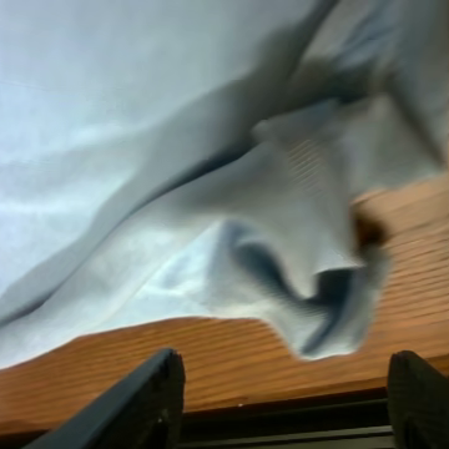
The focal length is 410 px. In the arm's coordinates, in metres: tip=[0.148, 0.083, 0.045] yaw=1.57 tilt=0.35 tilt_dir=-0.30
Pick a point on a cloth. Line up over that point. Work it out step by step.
Cloth: at (142, 142)
Spot straight below the gripper: (303, 212)
Offset right in the image ~ -0.050 m
Offset up in the image ~ 0.023 m
Image right, in the arm's axes = (cos(yaw), sin(yaw)) = (cos(1.57), sin(1.57)) = (0.001, 1.000)
Image up, in the arm's axes = (-sin(yaw), cos(yaw)) = (-1.000, 0.001)
Move = offset right * image right + offset up * image up = -0.050 * (0.001, 1.000) + 0.023 * (-1.000, 0.001) = (-0.023, -0.050) m
New position = tip + move = (0.148, 0.083) + (-0.023, -0.050) = (0.125, 0.033) m
Length of the move = sqrt((-0.023)**2 + (-0.050)**2) = 0.055 m
Lined up before moving (within 0.02 m)? 0.055 >= 0.02, so no
